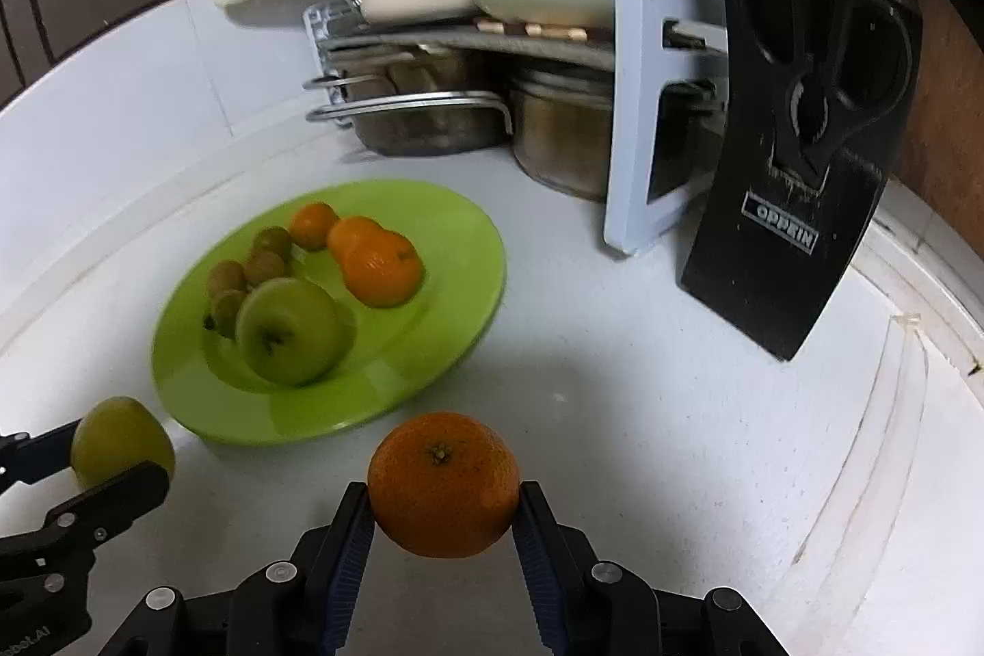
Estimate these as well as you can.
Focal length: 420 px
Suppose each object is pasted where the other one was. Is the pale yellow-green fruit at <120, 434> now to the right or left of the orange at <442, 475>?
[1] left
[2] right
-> 2
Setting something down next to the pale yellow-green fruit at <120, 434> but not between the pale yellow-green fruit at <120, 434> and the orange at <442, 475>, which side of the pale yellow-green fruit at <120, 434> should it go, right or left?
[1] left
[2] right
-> 1
